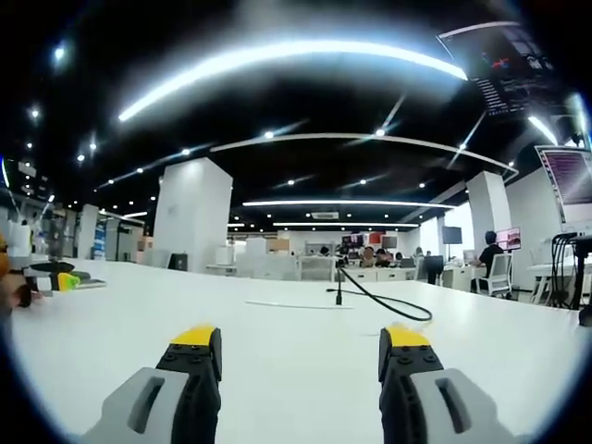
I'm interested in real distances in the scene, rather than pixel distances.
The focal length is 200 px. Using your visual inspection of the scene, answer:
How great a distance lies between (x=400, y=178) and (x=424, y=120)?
81.28 inches

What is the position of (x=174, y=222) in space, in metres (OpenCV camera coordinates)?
(-2.036, -0.206, 2.754)

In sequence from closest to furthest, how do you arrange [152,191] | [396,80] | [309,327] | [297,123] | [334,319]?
1. [309,327]
2. [334,319]
3. [396,80]
4. [297,123]
5. [152,191]

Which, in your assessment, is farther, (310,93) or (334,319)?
(310,93)

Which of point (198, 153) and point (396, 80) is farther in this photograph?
point (198, 153)

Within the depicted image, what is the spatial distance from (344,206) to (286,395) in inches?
215.92

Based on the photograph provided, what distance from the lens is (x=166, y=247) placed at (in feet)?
8.900

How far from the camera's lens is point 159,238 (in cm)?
275.5

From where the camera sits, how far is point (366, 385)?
0.144 meters

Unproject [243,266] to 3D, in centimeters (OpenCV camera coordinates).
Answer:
(-36.5, 21.3, 126.4)

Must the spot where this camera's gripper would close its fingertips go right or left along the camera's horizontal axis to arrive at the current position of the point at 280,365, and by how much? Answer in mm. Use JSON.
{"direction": "left", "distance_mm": 32}

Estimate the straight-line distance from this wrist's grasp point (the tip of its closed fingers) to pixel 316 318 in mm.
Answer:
297

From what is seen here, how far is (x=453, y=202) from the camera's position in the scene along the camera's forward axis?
4.758 m

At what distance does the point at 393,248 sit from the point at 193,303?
220.80 inches

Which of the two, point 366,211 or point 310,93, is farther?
point 366,211

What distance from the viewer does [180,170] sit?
9.450ft

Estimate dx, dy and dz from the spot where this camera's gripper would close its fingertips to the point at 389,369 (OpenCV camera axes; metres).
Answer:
(0.032, 0.008, -0.059)

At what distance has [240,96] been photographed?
2.120 meters

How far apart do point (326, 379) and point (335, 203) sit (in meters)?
5.351

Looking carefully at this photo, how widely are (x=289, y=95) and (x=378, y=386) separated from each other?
2.876m

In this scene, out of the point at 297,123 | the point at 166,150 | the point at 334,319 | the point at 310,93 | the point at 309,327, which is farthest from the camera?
the point at 166,150

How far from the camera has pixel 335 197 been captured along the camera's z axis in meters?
5.470

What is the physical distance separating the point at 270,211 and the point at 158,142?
3534 millimetres

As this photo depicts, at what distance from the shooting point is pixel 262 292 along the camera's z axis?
689 millimetres

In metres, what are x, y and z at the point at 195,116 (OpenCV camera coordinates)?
(-1.614, -1.869, 2.348)

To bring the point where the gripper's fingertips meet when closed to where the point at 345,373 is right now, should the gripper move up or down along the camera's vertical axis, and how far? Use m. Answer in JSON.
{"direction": "down", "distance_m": 0.098}

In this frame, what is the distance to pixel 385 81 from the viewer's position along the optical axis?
1706 millimetres
